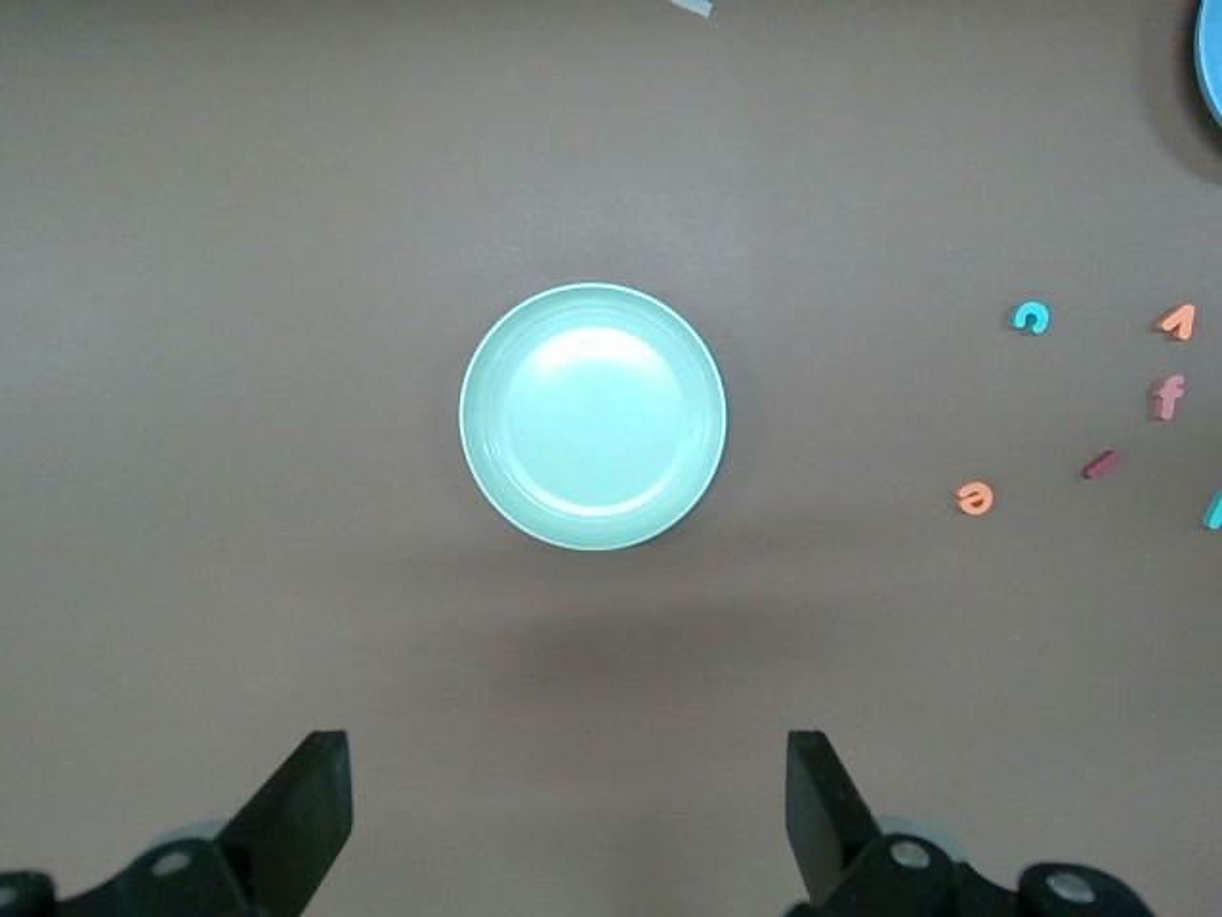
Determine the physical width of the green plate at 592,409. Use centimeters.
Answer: About 19.5 cm.
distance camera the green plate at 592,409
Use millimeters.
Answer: About 566 mm from the camera.
